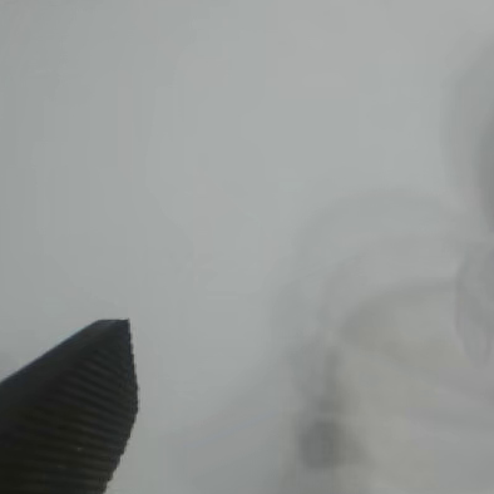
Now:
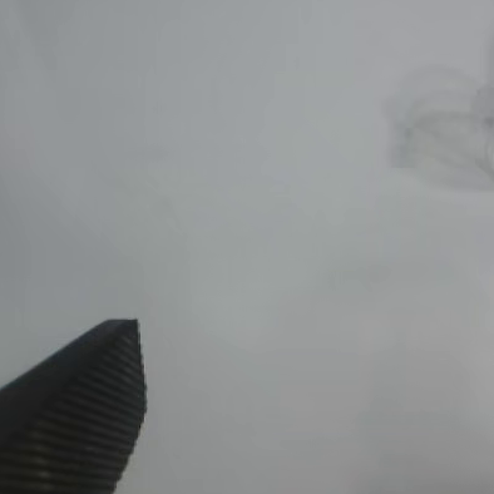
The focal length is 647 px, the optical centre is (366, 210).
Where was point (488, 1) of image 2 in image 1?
[454, 67]
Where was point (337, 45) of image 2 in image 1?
[211, 207]
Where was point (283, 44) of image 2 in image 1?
[110, 231]
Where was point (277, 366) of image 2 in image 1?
out of view
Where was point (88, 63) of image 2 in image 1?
out of view
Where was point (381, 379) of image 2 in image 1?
out of view
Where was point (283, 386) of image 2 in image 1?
out of view
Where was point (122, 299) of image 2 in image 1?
out of view
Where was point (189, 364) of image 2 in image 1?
out of view
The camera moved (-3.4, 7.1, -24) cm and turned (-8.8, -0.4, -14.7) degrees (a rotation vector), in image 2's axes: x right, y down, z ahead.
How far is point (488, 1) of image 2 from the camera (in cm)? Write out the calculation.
Same point in image 1: (454, 67)
Lens distortion: small
Without the rotation = (454, 67) rotated by (8.8, 0.4, 14.7) degrees = (511, -11)
Disparity in x = 511 - 488 = 23 px
Pixels from centre = 511 - 366 = 145 px
Depth = (focal length * move right - pixels from centre * move ahead) / disparity = (647 * (-3.4) - 145 * (-24)) / 23 = (-2199.8 - (-3480)) / 23 = 1280.2 / 23 = 55.7 cm
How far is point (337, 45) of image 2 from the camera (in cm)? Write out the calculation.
Same point in image 1: (211, 207)
Lens distortion: small
Without the rotation = (211, 207) rotated by (8.8, 0.4, 14.7) degrees = (232, 68)
Disparity in x = 232 - 337 = -105 px
Pixels from centre = 232 - 366 = -134 px
Depth = (focal length * move right - pixels from centre * move ahead) / disparity = (647 * (-3.4) - (-134) * (-24)) / (-105) = (-2199.8 - 3216) / (-105) = -5415.8 / (-105) = 51.6 cm
